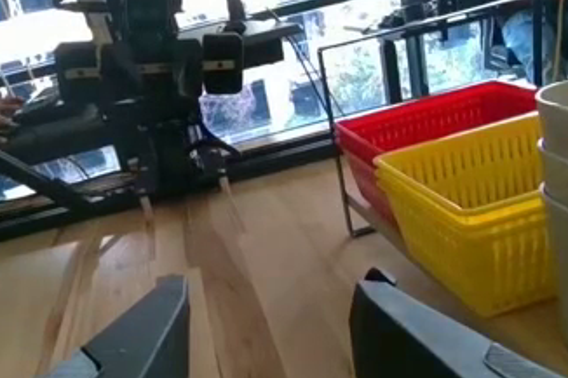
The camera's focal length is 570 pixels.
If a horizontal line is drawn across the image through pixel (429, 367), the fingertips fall above it.
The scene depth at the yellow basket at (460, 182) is 38.8 centimetres.
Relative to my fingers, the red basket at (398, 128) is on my right.
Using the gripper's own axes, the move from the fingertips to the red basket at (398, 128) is 14.5 centimetres to the right, 5.8 centimetres down and 39.6 centimetres forward.
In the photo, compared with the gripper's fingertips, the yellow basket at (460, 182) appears higher.
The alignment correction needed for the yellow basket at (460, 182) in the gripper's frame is 15.3 centimetres to the right and 6.7 centimetres down.
